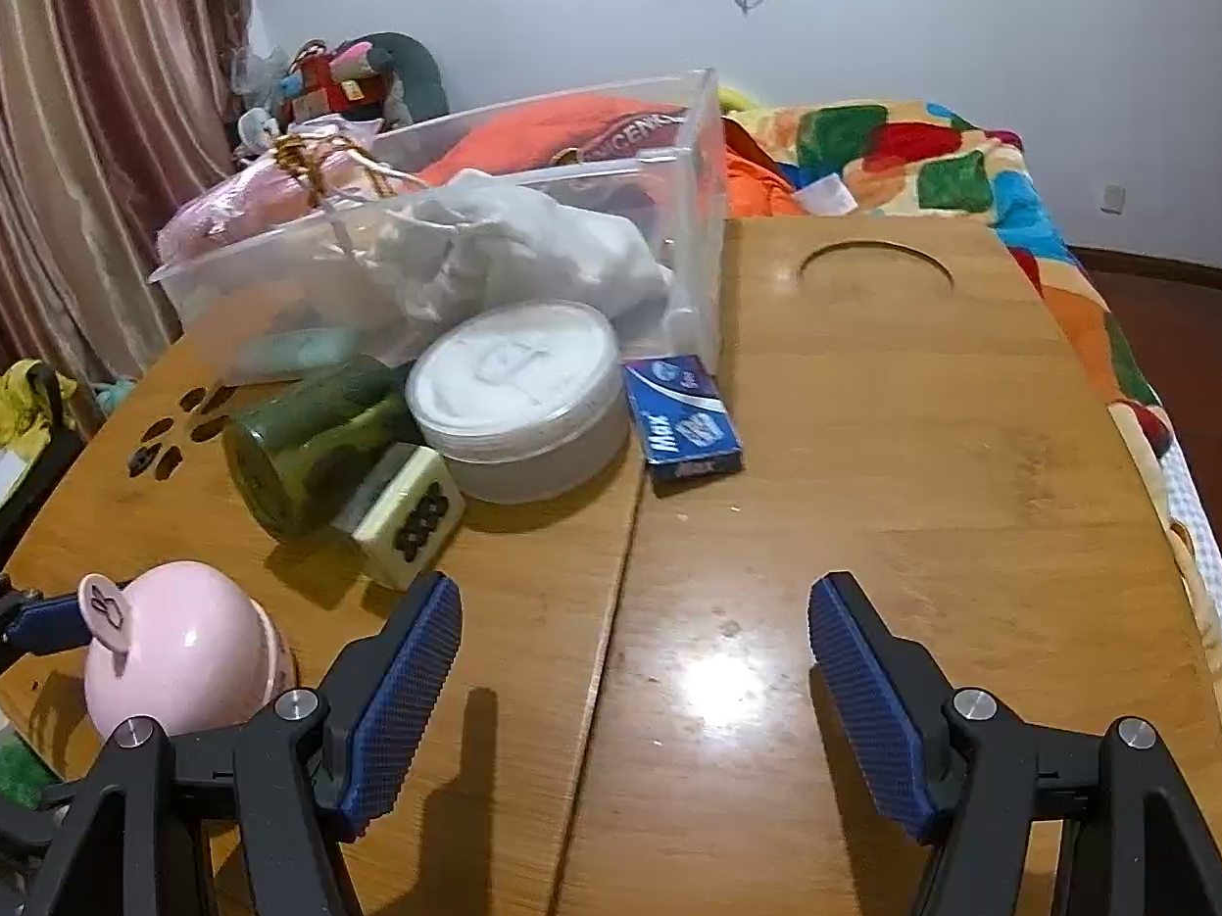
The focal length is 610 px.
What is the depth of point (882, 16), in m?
1.292
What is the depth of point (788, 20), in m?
1.383
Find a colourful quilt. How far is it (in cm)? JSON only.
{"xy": [926, 164], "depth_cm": 65.1}
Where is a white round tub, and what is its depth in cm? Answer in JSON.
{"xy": [519, 399], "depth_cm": 16.2}
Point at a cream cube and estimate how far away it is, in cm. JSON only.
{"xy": [407, 511], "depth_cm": 15.0}
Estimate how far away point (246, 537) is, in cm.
18.1
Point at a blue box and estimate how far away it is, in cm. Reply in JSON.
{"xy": [681, 428], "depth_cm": 17.6}
